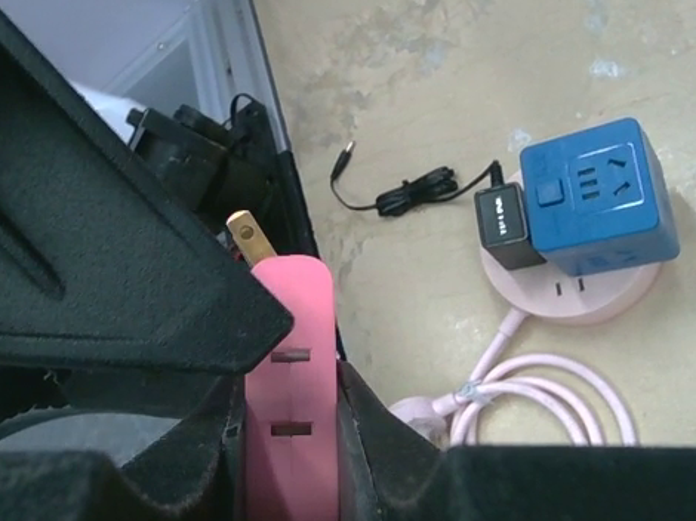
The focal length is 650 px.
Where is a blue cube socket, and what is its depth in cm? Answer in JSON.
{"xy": [597, 196], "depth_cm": 31.3}
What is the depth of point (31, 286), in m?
0.102
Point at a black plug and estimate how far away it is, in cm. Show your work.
Location: (501, 206)
Opposite edges: (480, 232), (526, 217)
Size in the image = √((526 − 480)² + (232 − 217)²) = 48 px
Physical size ≈ 2.5 cm
Depth = focal length × physical size / size in the image = 650 × 2.5 / 48 = 33.9 cm
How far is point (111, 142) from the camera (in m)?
0.102
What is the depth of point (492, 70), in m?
0.471
